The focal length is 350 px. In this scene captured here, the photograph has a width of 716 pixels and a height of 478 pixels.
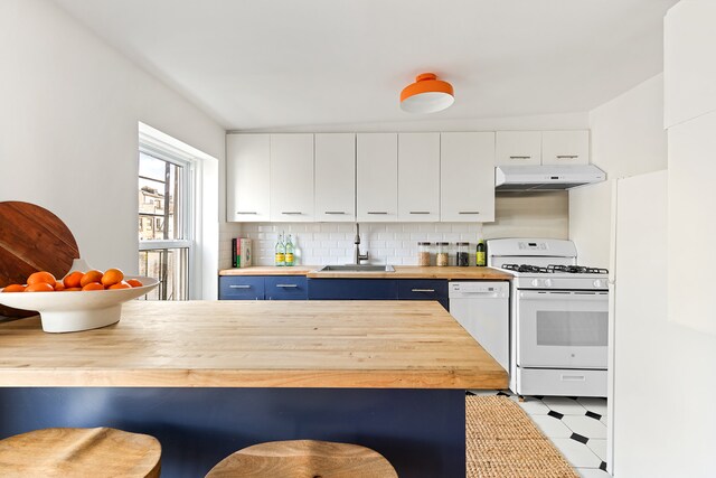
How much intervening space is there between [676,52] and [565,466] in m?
1.94

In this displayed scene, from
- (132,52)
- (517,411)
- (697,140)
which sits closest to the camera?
(697,140)

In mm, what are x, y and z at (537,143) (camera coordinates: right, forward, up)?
(1569, 3049, 831)

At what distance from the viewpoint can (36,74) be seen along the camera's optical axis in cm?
140

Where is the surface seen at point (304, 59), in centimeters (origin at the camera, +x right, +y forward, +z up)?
(-31, 203, 104)

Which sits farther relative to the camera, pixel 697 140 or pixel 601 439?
pixel 601 439

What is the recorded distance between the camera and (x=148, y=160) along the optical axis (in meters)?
2.47

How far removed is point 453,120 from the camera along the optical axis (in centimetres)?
315

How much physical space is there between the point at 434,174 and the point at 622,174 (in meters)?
1.39

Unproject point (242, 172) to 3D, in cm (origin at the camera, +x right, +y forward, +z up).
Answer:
(-106, 320, 61)

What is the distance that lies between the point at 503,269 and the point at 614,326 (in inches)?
48.3

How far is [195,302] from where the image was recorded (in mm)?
1500

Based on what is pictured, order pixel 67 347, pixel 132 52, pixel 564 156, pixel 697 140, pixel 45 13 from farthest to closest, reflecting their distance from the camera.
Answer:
1. pixel 564 156
2. pixel 132 52
3. pixel 45 13
4. pixel 697 140
5. pixel 67 347

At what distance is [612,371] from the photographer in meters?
1.75

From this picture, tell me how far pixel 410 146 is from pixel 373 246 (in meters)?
1.00

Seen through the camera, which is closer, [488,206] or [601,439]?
[601,439]

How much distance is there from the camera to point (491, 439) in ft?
6.78

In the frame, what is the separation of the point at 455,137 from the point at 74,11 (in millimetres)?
2623

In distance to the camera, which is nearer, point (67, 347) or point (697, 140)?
point (67, 347)

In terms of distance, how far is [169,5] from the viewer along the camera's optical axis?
153cm

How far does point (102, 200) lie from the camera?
1745 millimetres

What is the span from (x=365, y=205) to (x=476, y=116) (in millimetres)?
1252

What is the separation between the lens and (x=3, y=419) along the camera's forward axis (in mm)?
988
